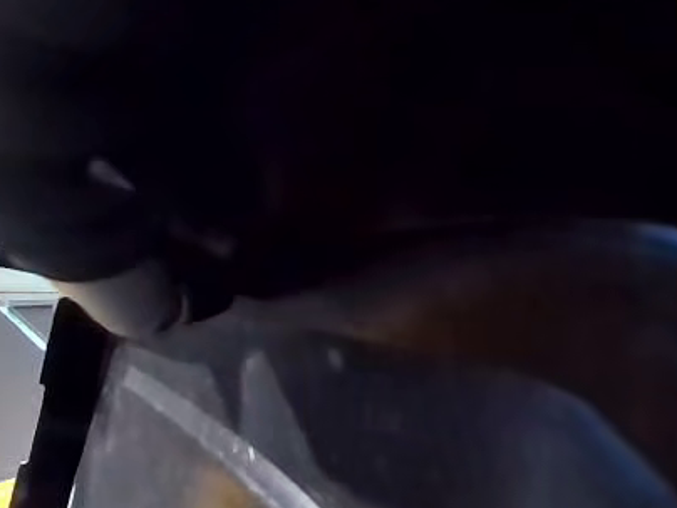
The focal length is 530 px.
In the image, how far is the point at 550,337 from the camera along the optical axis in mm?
83

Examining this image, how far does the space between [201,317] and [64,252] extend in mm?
33

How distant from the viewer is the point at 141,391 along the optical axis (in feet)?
0.418

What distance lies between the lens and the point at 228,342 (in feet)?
0.365

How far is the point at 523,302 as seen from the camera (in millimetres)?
86

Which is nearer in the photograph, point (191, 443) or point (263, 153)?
point (263, 153)

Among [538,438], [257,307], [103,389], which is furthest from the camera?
[103,389]

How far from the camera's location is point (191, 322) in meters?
0.115

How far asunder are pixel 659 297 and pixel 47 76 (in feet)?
0.290

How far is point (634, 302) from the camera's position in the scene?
0.079 metres

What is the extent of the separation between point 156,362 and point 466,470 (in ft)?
0.253

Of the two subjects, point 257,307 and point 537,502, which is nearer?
point 537,502

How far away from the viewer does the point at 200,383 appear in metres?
0.116

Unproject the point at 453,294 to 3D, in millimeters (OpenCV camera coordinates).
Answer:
(20, 7, 90)

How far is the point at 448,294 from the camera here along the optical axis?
0.297 feet

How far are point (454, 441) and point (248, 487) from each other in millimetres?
45

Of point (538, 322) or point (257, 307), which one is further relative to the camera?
point (257, 307)

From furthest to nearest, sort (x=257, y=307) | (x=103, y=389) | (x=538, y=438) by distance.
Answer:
(x=103, y=389)
(x=257, y=307)
(x=538, y=438)

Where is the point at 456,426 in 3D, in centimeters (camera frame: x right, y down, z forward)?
(2.0, 2.9, 8.6)

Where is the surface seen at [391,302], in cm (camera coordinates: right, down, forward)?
(0.9, 0.9, 9.4)

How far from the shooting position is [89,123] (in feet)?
0.246

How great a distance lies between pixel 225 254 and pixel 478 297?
0.047m

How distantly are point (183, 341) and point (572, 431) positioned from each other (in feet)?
0.268
